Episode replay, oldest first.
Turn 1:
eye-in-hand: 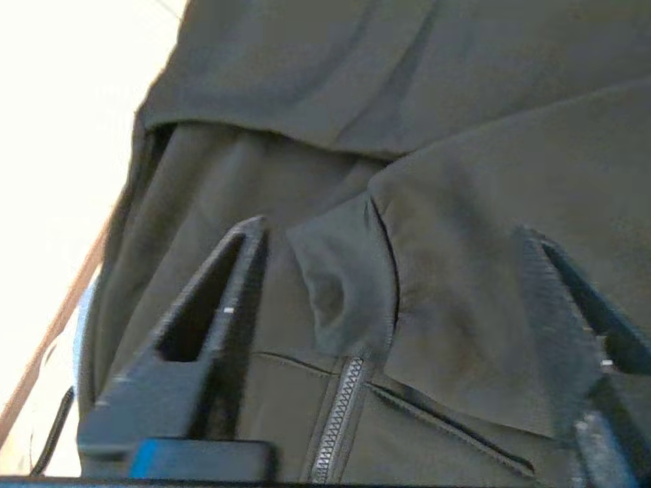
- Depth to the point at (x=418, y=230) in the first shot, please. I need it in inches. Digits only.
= 9.3
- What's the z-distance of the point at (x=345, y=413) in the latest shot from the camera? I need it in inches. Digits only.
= 9.0
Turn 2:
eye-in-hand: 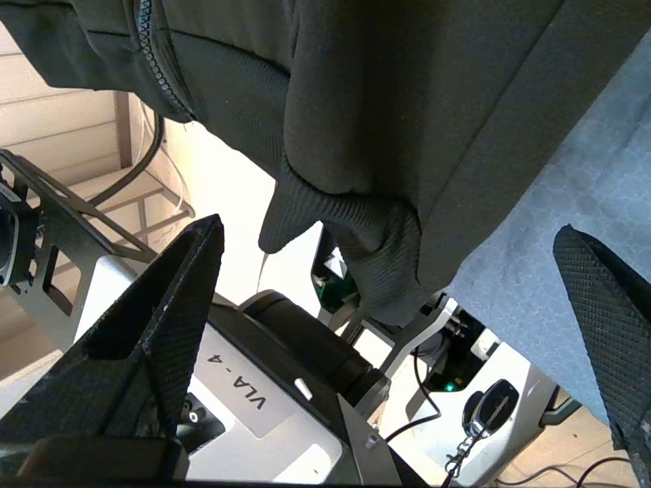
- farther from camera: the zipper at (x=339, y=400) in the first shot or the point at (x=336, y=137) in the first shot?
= point at (x=336, y=137) in the first shot
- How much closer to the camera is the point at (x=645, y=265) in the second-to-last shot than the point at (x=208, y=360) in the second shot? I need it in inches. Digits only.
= 7.0
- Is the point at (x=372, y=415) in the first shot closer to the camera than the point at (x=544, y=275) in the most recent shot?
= No
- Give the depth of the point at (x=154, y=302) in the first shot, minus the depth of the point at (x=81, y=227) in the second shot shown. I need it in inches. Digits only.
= -4.7
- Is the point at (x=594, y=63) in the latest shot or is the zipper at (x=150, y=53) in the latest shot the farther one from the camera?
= zipper at (x=150, y=53) in the latest shot
